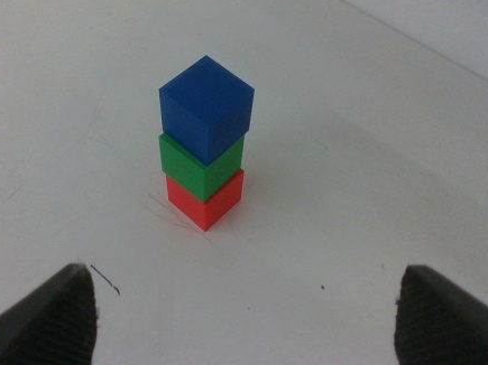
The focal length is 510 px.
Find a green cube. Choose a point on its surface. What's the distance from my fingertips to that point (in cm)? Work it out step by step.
Where the fingertips would meet: pixel (250, 297), depth ≈ 11.9 cm
Green cube: pixel (198, 176), depth ≈ 40.8 cm
Ahead = object depth - fingertip depth = 40.8 - 11.9 = 28.9 cm
Right of the fingertips ≈ -2.6 cm
Down from the fingertips ≈ -2.0 cm
Total distance = sqrt(ahead^2 + right^2 + down^2) = sqrt(28.9^2 + (-2.6)^2 + (-2.0)^2) = 29.1 cm
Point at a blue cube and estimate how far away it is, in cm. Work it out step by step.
Position in the image: (205, 96)
Edges: (171, 80), (240, 136)
Size in pixels = sqrt((240 - 171)^2 + (136 - 80)^2) = 89 px
True size ≈ 6.9 cm
Depth = focal length * true size / size in pixels = 510 * 6.9 / 89 = 39.5 cm
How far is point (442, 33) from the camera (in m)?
0.600
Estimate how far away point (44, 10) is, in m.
0.611
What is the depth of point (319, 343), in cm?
42.0
